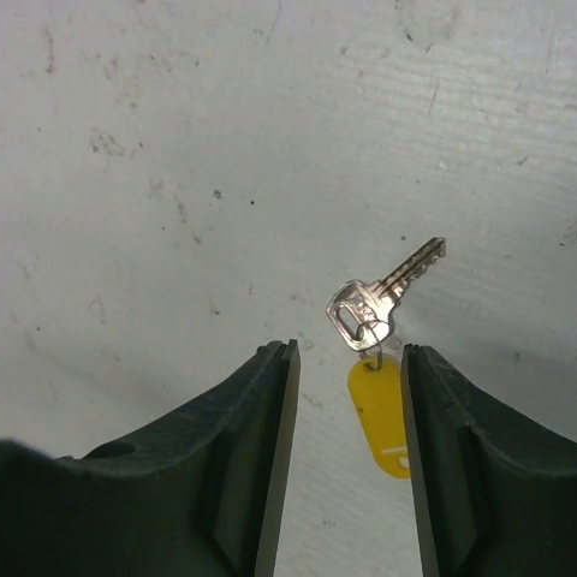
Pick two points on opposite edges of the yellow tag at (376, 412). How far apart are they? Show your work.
True span ~ 4.4 cm
Edges: (371, 357), (382, 469)
Span in the image = sqrt((382 - 371)**2 + (469 - 357)**2) = 113 px
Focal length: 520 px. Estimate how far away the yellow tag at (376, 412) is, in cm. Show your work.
Depth = focal length * true span / span in the image = 520 * 4.4 / 113 = 20.2 cm
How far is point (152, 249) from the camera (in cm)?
23.4
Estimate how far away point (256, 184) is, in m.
0.206
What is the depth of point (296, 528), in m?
0.229
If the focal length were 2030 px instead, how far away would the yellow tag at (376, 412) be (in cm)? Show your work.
Depth = focal length * true span / span in the image = 2030 * 4.4 / 113 = 79.0 cm
